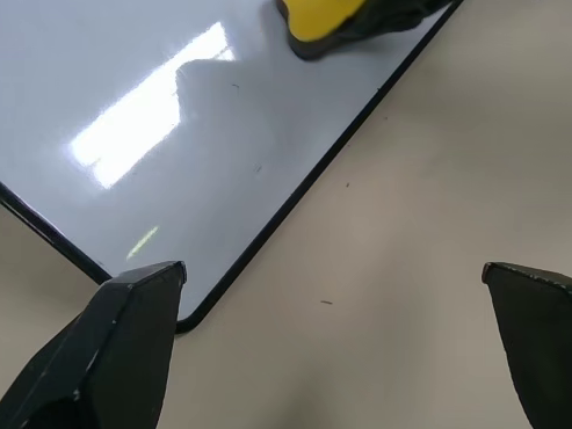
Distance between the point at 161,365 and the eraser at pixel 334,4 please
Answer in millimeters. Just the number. 157
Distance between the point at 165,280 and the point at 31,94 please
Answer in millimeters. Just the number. 98
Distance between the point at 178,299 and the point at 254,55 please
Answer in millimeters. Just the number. 124
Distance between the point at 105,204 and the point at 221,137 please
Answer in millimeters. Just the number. 50
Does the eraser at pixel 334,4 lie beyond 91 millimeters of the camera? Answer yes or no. yes
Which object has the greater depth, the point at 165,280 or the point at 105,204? point at 105,204
